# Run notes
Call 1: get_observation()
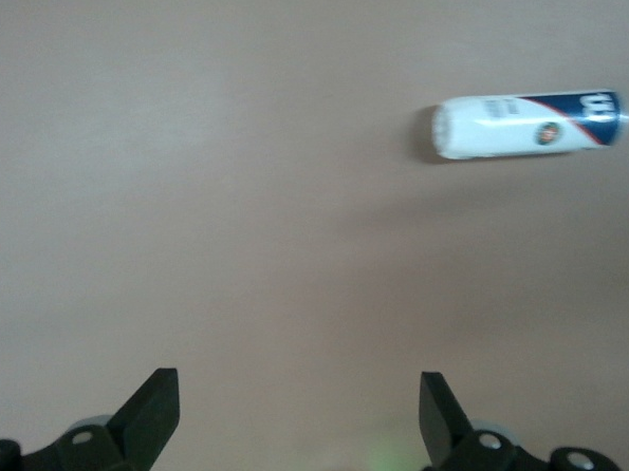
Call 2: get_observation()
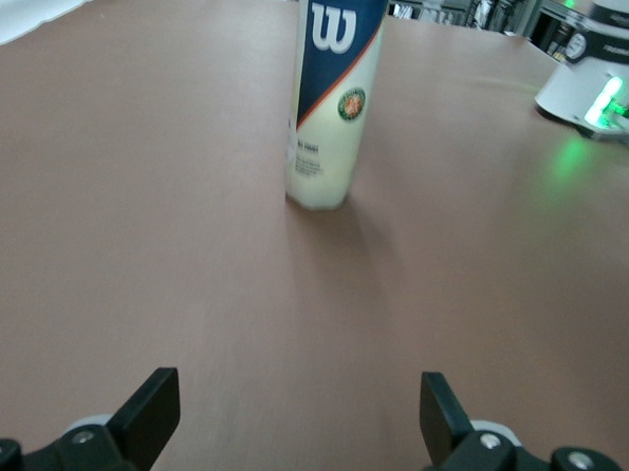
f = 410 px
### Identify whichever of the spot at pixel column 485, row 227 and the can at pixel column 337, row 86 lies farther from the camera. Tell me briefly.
The spot at pixel column 485, row 227.

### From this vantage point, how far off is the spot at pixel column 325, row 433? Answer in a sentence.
It's about 25.4 cm away.

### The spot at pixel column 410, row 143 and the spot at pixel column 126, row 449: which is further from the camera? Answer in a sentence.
The spot at pixel column 410, row 143 sits farther back.

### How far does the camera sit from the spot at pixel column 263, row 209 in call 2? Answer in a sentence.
It's 42.1 cm away.

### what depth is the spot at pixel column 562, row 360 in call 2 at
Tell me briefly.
Close to 31.8 cm.

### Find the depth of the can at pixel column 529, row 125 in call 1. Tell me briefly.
About 47.2 cm from the camera.

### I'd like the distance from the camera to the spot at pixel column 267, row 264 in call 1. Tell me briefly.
57.9 cm, roughly.

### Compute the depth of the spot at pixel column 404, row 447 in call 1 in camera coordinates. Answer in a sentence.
Its depth is about 67.0 cm.

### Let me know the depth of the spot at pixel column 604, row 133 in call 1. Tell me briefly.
Approximately 48.0 cm.

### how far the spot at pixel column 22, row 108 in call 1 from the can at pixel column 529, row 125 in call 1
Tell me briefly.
61.6 cm or so.

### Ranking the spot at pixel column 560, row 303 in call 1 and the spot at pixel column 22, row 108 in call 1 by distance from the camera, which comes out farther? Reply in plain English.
Looks like the spot at pixel column 560, row 303 in call 1.

